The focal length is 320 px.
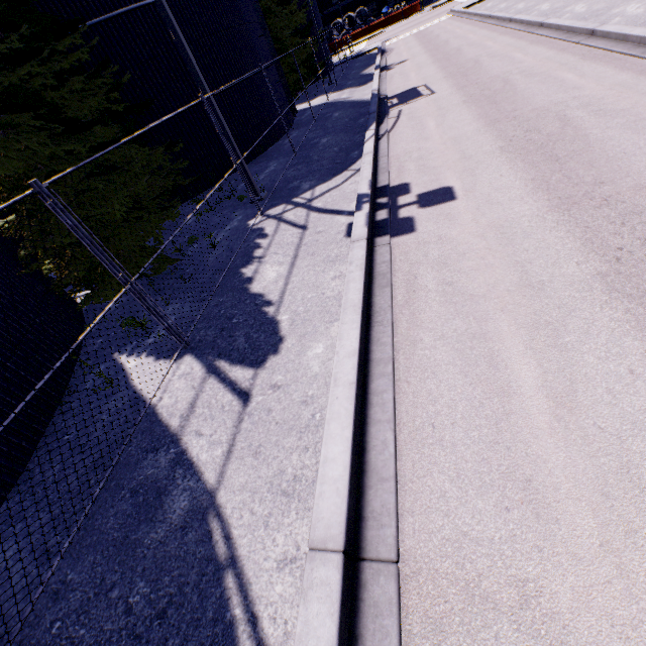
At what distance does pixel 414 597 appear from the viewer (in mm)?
2529

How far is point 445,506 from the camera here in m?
2.88

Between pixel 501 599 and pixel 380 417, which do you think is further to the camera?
pixel 380 417

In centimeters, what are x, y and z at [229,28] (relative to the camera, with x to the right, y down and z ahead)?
(-403, -1271, 1395)

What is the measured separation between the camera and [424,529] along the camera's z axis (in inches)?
111

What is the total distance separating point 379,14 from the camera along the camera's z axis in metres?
56.8

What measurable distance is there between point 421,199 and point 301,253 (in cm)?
296

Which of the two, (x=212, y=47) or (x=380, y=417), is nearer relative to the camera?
(x=380, y=417)

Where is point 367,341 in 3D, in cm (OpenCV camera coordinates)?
(63, 26, 455)

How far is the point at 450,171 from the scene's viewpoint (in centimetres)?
760

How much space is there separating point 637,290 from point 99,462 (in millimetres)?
7307

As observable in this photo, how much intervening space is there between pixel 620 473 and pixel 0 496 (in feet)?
24.9

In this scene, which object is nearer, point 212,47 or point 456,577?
point 456,577

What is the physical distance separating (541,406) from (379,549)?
81.3 inches

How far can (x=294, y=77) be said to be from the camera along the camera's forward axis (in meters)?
25.0

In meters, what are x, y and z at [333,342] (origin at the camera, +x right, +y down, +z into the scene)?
(0.17, 0.32, 5.17)

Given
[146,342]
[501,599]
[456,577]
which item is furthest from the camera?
[146,342]

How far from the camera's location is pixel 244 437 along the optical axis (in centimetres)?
446

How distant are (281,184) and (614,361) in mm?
10554

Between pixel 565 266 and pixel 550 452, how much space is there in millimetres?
2690

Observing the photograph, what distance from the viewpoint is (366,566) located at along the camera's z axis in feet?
8.91

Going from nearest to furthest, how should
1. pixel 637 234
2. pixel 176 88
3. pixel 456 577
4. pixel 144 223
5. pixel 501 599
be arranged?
pixel 501 599
pixel 456 577
pixel 637 234
pixel 144 223
pixel 176 88

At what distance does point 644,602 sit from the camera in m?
2.12
